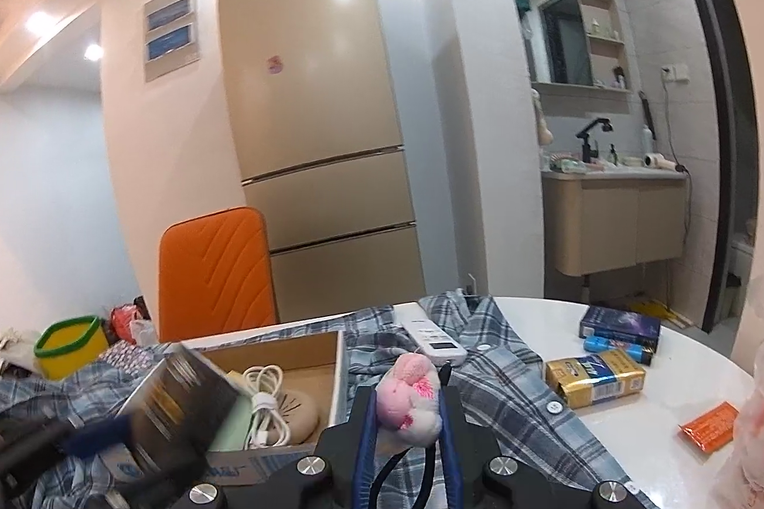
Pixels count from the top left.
Query: Suppose you skip the white remote except when it is nearer the camera than the plush toy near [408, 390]. Do you skip the white remote?
(a) yes (b) no
Result: a
Query: Judging sizes from this photo as if everything were the same distance away, would you overestimate or underestimate the size of the white remote relative to the plush toy?
(a) overestimate (b) underestimate
Result: b
